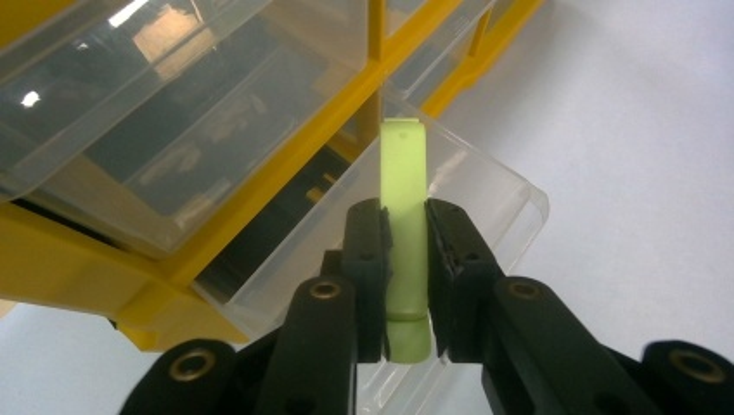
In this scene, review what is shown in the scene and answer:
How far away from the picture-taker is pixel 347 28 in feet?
0.443

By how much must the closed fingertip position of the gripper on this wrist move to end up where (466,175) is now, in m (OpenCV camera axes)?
(0.033, -0.020, 0.050)

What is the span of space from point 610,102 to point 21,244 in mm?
358

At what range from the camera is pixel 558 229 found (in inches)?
10.07

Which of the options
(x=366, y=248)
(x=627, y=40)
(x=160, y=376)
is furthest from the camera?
(x=627, y=40)

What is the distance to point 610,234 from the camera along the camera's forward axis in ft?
0.836

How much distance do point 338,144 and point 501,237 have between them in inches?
4.94

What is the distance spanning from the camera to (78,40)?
0.205 feet

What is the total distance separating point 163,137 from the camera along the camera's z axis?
10.0 cm

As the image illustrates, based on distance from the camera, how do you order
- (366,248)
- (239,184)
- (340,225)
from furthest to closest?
(340,225) → (239,184) → (366,248)

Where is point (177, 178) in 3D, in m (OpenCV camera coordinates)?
(-0.056, -0.008, 0.111)

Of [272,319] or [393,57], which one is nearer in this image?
[272,319]

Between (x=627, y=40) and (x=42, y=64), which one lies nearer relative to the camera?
(x=42, y=64)

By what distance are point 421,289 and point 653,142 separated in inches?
11.59

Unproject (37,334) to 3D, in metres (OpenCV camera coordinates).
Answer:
(-0.203, 0.079, 0.230)

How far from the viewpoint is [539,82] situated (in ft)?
0.997

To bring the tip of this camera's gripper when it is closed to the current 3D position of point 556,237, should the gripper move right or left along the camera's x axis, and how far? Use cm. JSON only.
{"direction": "right", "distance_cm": 11.9}

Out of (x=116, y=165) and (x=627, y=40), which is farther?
(x=627, y=40)

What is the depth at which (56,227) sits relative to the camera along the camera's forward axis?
8.3cm

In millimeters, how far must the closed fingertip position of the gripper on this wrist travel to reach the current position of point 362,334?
42

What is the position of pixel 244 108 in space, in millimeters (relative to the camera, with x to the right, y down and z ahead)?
(-38, -31, 117)

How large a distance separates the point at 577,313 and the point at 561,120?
14.7 centimetres

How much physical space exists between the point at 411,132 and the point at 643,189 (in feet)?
0.851

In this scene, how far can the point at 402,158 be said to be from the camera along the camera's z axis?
91 mm

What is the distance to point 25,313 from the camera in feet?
0.770

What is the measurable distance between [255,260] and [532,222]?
157 mm

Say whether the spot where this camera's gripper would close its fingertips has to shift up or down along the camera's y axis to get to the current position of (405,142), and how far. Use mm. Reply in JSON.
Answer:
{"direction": "up", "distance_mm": 22}
